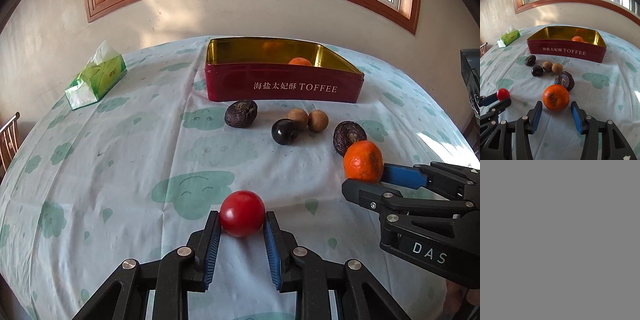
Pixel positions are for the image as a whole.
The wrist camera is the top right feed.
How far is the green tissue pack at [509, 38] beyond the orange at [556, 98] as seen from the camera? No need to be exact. 8 inches
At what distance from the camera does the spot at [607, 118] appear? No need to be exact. 4 inches
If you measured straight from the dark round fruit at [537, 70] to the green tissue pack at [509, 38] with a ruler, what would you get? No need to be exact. 14 inches
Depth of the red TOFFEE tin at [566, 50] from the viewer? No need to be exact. 8 inches
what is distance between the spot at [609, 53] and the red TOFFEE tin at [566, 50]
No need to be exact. 7 inches
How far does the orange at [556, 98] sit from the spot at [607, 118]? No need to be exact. 4 inches
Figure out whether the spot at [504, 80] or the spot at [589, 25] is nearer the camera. the spot at [504, 80]
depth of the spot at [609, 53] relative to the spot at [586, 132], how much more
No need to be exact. 6 inches
